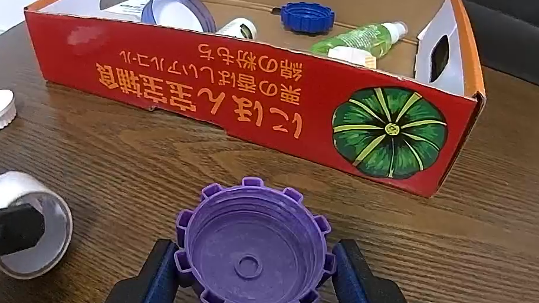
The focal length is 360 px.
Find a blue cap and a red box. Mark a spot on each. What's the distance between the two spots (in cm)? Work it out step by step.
Blue cap: pixel (298, 16), depth: about 32.9 cm
Red box: pixel (394, 125), depth: about 16.8 cm
Difference across the image: about 12.0 cm
Depth difference = 32.9 - 16.8 = 16.1 cm
Total distance = sqrt(difference across the image^2 + depth difference^2) = sqrt(12.0^2 + 16.1^2) = 20.1 cm
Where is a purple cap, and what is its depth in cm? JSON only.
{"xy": [256, 258], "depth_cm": 11.7}
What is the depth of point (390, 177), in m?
0.19
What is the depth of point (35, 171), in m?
0.20
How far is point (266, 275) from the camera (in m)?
0.11
